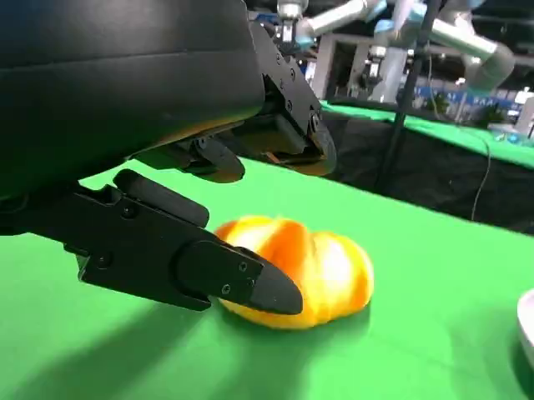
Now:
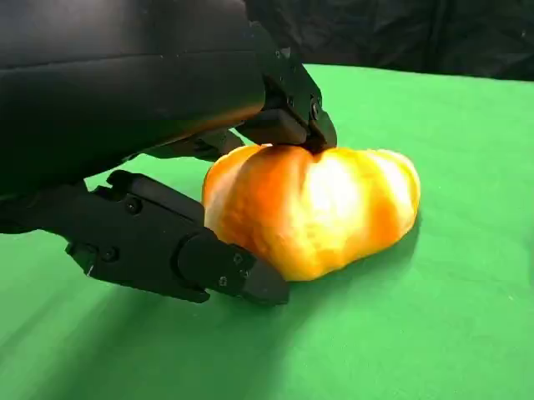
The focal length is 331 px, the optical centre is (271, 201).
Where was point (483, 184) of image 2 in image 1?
[421, 285]
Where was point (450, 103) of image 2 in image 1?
[396, 221]
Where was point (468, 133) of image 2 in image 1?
[410, 246]
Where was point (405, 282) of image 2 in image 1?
[362, 346]
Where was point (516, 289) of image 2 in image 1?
[443, 362]
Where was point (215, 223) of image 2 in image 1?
hidden
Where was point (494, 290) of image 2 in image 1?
[428, 361]
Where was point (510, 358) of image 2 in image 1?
out of view
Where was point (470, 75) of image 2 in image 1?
[410, 204]
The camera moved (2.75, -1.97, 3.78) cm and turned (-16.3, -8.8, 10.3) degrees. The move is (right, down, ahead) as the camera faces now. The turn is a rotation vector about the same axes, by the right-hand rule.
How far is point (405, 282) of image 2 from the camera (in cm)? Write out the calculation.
Match in image 1: (362, 346)
Lens distortion: small
Corrected for the turn = (362, 346) rotated by (16.3, 8.8, -10.3) degrees = (427, 227)
Parallax in y = 227 - 282 = -55 px
Pixels from centre = 227 - 201 = 26 px
Depth = (focal length * move down - pixels from centre * move ahead) / parallax = (331 * (-1.97) - 26 * 3.78) / (-55) = (-652.07 - 98.28) / (-55) = -750.35 / (-55) = 13.6 cm
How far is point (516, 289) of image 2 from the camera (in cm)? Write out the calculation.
Match in image 1: (443, 362)
Lens distortion: small
Corrected for the turn = (443, 362) rotated by (16.3, 8.8, -10.3) degrees = (515, 230)
Parallax in y = 230 - 289 = -59 px
Pixels from centre = 230 - 201 = 29 px
Depth = (focal length * move down - pixels from centre * move ahead) / parallax = (331 * (-1.97) - 29 * 3.78) / (-59) = (-652.07 - 109.62) / (-59) = -761.69 / (-59) = 12.9 cm
